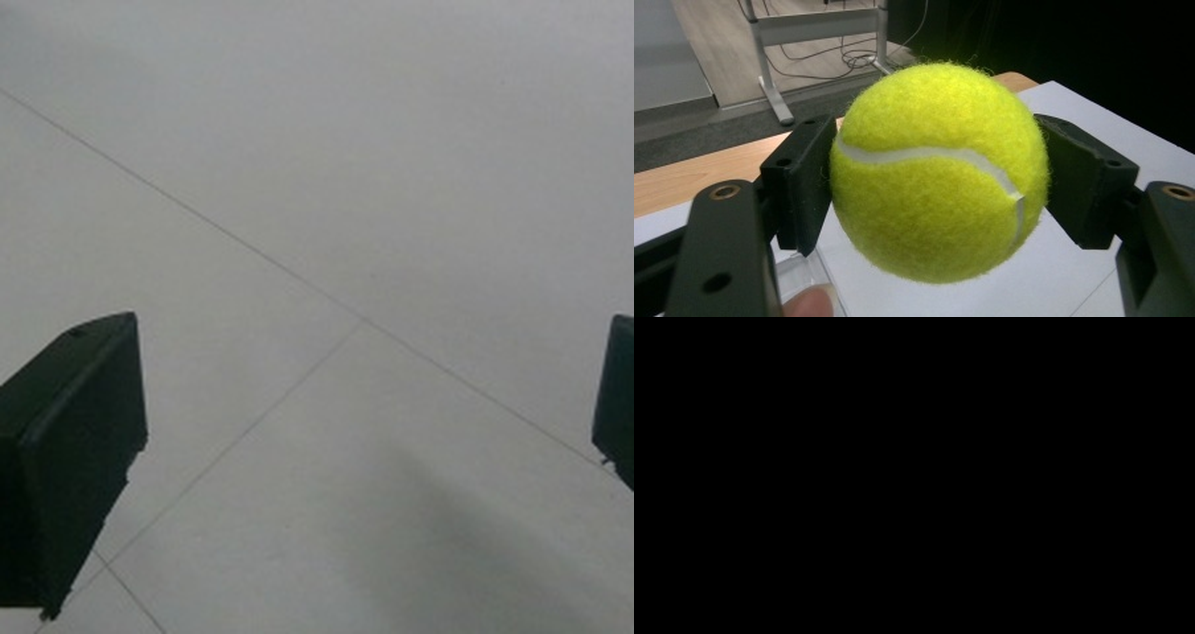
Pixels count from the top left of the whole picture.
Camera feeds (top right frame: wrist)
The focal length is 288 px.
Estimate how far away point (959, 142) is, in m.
0.075
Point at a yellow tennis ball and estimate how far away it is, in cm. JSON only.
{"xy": [938, 171], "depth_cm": 7.5}
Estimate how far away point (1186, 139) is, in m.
0.995
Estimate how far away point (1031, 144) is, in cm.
8.4
